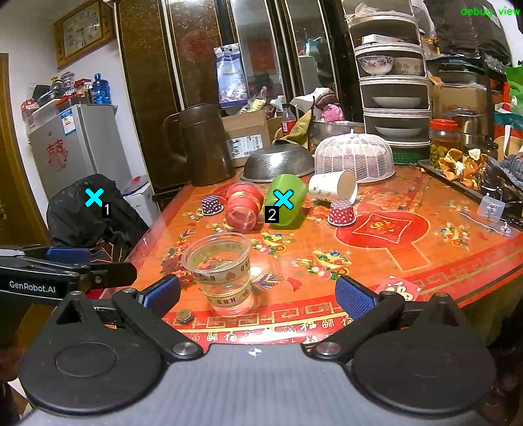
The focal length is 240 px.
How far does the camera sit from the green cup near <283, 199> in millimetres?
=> approximately 406 mm
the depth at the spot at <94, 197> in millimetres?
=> approximately 1064 mm
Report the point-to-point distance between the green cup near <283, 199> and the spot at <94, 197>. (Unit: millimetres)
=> approximately 1116 mm
